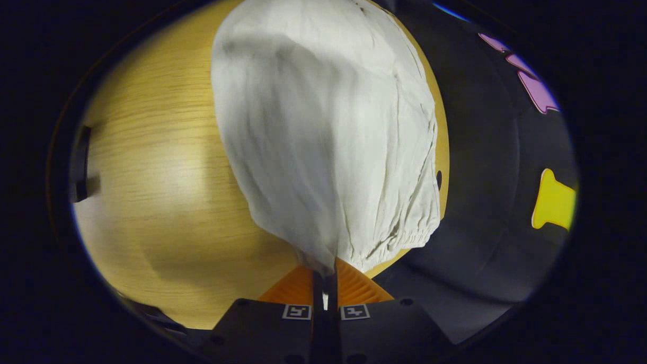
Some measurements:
distance camera point (226, 143)
(in inches) No need to be exact.
4 inches.
Where along the depth axis is point (331, 224), counting from the camera (inches)? No need to be exact.
6 inches.
Which is nearer to us in this shot, the trousers at (322, 128) or the gathered elastic waist at (407, 237)?
The trousers.
